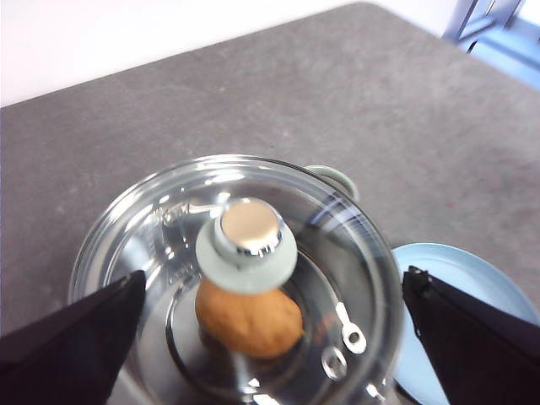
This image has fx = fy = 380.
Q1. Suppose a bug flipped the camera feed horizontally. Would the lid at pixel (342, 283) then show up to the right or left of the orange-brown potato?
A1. left

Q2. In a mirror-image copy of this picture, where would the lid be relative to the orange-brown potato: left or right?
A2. left

